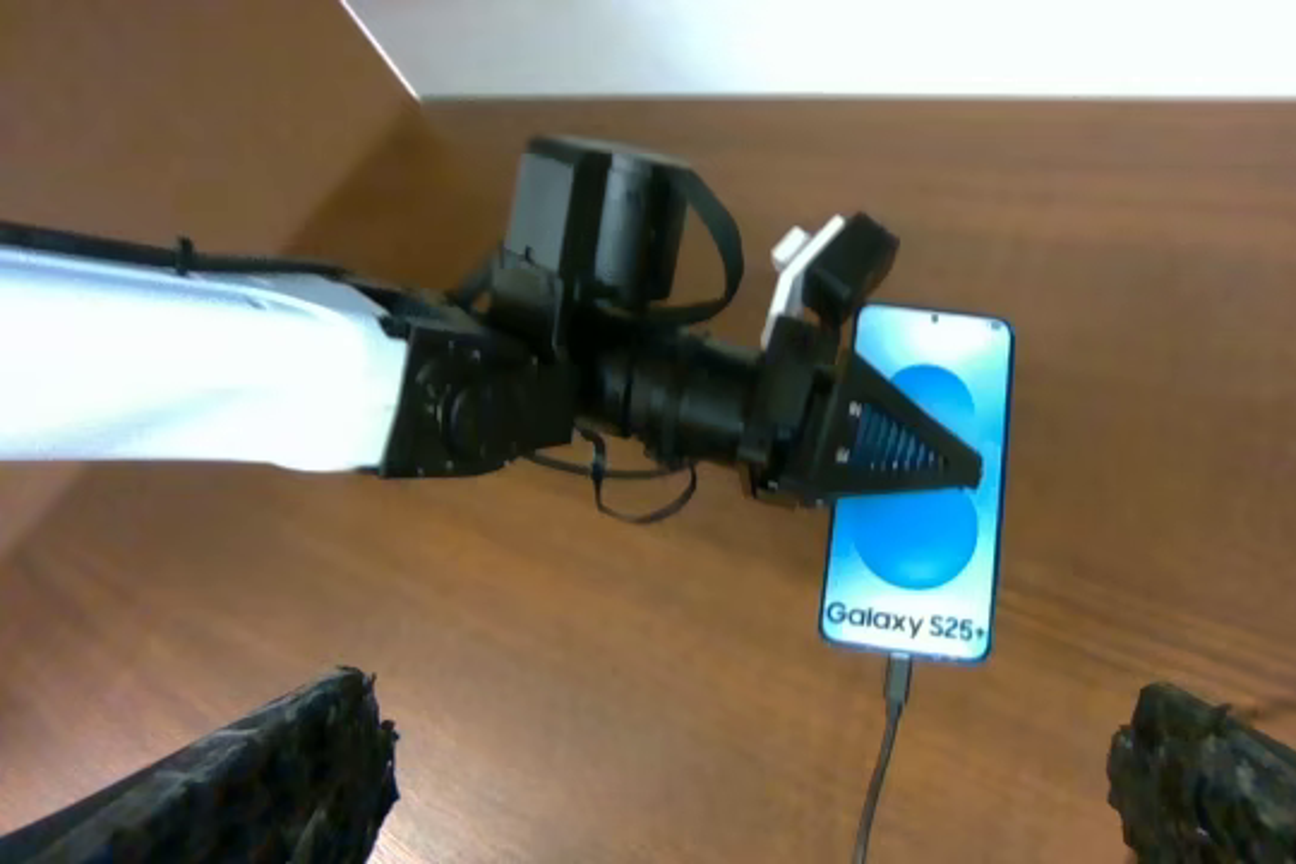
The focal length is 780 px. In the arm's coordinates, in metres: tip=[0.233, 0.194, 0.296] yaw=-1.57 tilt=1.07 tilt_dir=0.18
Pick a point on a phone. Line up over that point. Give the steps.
Phone: at (913, 572)
Going straight down, the gripper lands: below the picture
Offset right in the picture ≈ -0.005 m
Offset up in the picture ≈ 0.120 m
Picture right, in the arm's axes = (cos(yaw), sin(yaw)) = (cos(-1.57), sin(-1.57)) = (0.001, -1.000)
Picture up, in the arm's axes = (-sin(yaw), cos(yaw)) = (1.000, 0.001)
Move = offset right × picture right + offset up × picture up = -0.005 × (0.001, -1.000) + 0.120 × (1.000, 0.001) = (0.120, 0.005) m
Goal = tip + move = (0.233, 0.194) + (0.120, 0.005) = (0.353, 0.199) m
Length of the move = √(0.120² + 0.005²) = 0.120 m
Lined up to begin with (within 0.02 m)? 0.120 ≥ 0.02, so no
